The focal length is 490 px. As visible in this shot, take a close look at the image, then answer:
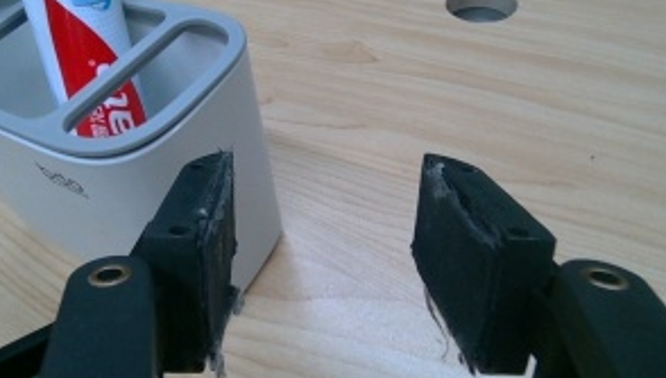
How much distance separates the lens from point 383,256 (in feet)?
0.78

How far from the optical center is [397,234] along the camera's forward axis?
0.24 m

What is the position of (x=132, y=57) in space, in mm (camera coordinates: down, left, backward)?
(-45, 68, -160)

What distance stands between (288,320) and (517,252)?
0.16 m

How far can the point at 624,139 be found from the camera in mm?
273

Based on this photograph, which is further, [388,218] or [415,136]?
[415,136]

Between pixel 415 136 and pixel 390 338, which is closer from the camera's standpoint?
pixel 390 338

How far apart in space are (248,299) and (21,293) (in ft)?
0.39

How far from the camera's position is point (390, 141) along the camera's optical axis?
0.932 ft

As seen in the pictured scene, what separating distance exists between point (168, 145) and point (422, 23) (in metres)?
0.26

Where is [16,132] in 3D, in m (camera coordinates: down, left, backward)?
(-0.017, 0.096, -0.140)

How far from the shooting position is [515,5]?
1.195 ft

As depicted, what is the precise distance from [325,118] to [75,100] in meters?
0.17

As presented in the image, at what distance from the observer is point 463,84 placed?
1.018 feet

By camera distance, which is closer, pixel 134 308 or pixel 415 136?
pixel 134 308

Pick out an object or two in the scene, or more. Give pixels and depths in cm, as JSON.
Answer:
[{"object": "glossy toothpaste tube", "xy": [73, 7], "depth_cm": 17.0}, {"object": "smooth grey plastic holder", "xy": [148, 177], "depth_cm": 14.2}]

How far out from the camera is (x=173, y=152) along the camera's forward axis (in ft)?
0.47

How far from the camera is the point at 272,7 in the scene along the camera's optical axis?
385mm
